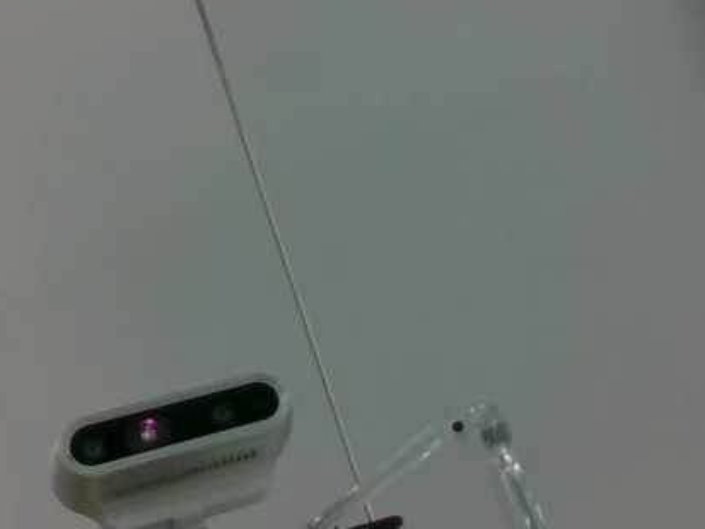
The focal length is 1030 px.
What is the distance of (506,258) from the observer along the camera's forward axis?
2.415 feet

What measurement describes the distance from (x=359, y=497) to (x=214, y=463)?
0.963ft

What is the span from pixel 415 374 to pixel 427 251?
8.8 centimetres

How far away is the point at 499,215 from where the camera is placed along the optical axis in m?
0.738

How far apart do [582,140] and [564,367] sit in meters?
0.162

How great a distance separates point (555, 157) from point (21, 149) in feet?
1.263

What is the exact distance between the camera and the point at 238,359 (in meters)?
0.737

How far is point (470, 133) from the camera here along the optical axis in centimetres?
74.2

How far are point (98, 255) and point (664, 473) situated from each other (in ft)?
1.418

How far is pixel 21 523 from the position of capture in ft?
2.428

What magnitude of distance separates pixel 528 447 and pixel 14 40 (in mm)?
473

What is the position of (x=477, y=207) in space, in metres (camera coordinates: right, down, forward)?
(0.089, -0.041, 0.738)

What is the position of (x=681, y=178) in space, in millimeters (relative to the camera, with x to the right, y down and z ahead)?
(234, -61, 737)

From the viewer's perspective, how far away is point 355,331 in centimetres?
73.6

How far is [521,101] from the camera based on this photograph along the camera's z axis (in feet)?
2.433

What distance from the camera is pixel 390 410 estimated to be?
0.733m

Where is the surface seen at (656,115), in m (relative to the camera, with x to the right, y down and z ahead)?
(0.216, -0.106, 0.739)

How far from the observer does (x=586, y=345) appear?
28.80 inches
